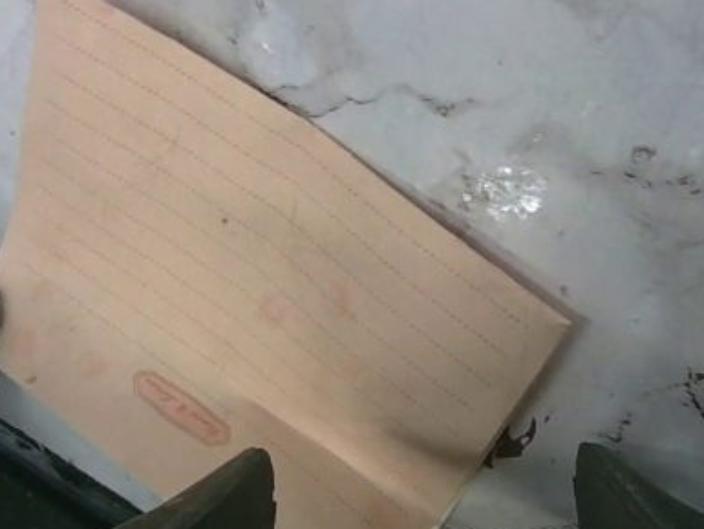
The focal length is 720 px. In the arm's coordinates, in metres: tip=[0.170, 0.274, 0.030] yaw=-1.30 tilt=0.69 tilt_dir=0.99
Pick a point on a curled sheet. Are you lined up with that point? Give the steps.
Curled sheet: pixel (220, 290)
Spot straight below the gripper: (464, 429)
Offset right in the image: about -0.068 m
Offset up in the image: about 0.026 m
Image right, in the arm's axes = (cos(yaw), sin(yaw)) = (cos(-1.30), sin(-1.30)) = (0.267, -0.964)
Image up, in the arm's axes = (-sin(yaw), cos(yaw)) = (0.964, 0.267)
Move = offset right * image right + offset up * image up = -0.068 * (0.267, -0.964) + 0.026 * (0.964, 0.267) = (0.007, 0.072) m
New position = tip + move = (0.170, 0.274) + (0.007, 0.072) = (0.177, 0.346) m
Length of the move = sqrt(0.007^2 + 0.072^2) = 0.072 m
Lined up (within 0.02 m)? 0.072 >= 0.02, so no
